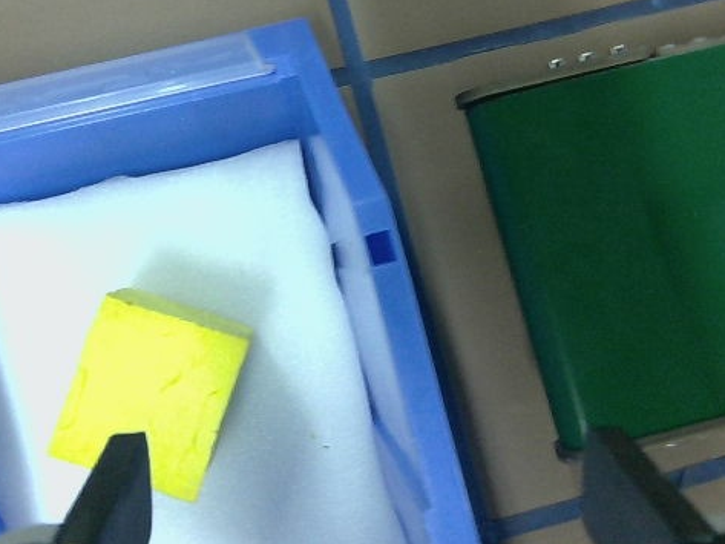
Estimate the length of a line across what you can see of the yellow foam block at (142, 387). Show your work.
Actual size ≈ 5.5 cm
Edges: (78, 366), (222, 415)
Size in pixels = √((222 - 78)² + (415 - 366)²) = 152 px
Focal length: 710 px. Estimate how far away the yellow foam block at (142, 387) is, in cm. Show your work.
Depth = focal length × actual size / size in pixels = 710 × 5.5 / 152 = 25.7 cm
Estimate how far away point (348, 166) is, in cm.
23.7
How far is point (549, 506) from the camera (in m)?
0.347
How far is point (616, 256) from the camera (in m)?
0.289
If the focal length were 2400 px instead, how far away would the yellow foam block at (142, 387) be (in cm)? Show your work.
Depth = focal length × actual size / size in pixels = 2400 × 5.5 / 152 = 86.8 cm
